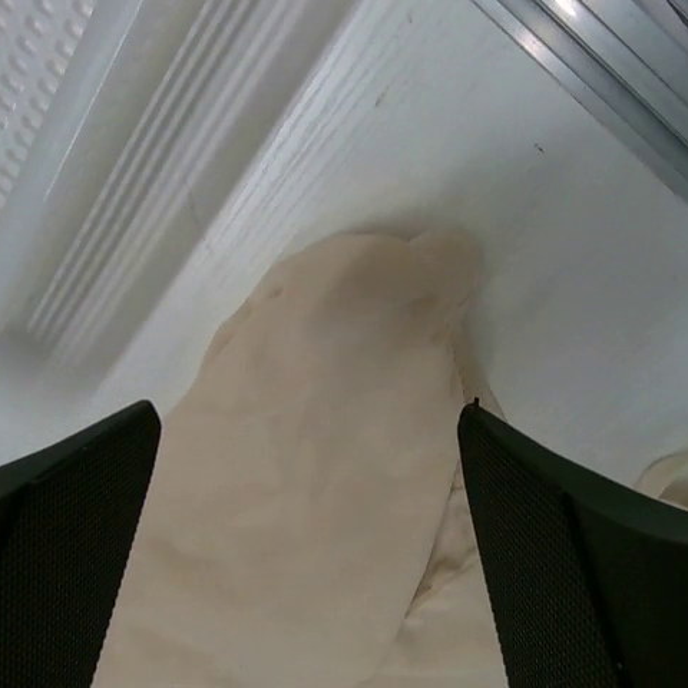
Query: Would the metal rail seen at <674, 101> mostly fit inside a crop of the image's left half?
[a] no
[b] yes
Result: a
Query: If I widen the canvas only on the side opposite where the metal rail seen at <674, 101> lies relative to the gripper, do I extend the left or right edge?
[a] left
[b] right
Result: a
